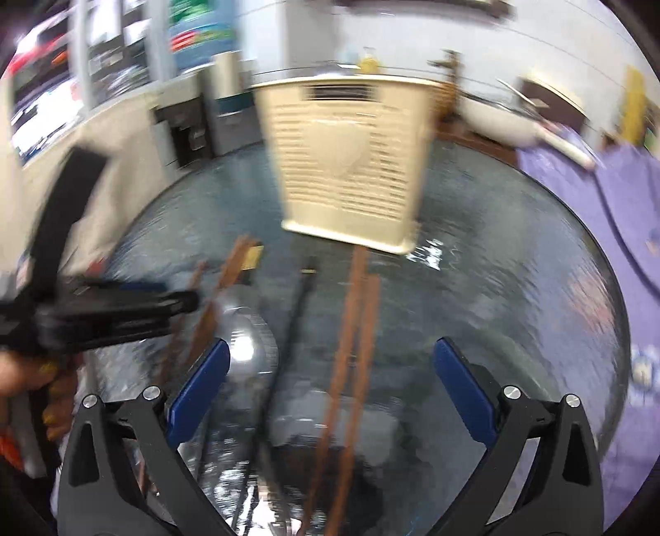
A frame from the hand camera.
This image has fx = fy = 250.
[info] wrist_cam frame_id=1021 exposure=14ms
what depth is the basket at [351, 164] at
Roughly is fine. I'd estimate 0.19 m.
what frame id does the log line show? the log line shows frame id 1021.
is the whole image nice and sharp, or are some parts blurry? some parts are blurry, especially around the edges and in the background.
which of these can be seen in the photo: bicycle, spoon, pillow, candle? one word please spoon
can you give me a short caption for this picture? a robot gripper reaches over a round glass table with utensils and a cream plastic basket on it.
